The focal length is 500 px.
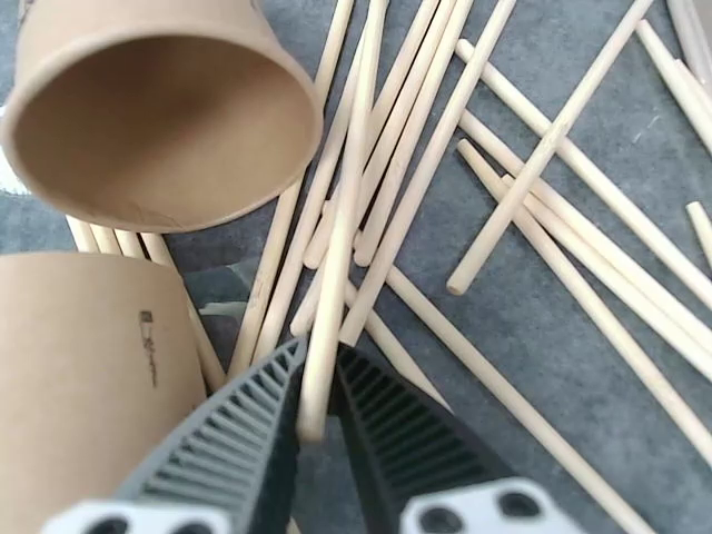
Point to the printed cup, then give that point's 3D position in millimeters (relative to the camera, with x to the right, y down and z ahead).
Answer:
(77, 379), at (-49, 20, 89)

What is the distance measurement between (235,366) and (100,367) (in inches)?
2.10

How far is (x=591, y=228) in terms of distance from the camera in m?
0.16

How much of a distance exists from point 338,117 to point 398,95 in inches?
0.89

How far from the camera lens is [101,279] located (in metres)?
0.10

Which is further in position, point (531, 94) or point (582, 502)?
point (531, 94)

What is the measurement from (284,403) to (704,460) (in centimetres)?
13.3

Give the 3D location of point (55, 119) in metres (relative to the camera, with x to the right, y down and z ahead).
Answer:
(-0.077, -0.038, 0.130)

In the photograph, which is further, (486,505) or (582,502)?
(582,502)

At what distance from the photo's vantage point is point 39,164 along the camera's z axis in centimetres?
12.2

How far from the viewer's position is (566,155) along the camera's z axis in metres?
0.17

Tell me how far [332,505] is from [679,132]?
0.17 m

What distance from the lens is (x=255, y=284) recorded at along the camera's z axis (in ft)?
0.49

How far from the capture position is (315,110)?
0.13m

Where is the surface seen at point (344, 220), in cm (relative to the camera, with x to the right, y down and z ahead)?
(-0.2, -1.1, 12.0)

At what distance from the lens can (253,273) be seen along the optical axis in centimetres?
16.0

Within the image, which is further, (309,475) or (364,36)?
(364,36)

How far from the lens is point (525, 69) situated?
0.604 ft

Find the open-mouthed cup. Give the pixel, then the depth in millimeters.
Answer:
(156, 111), 167 millimeters
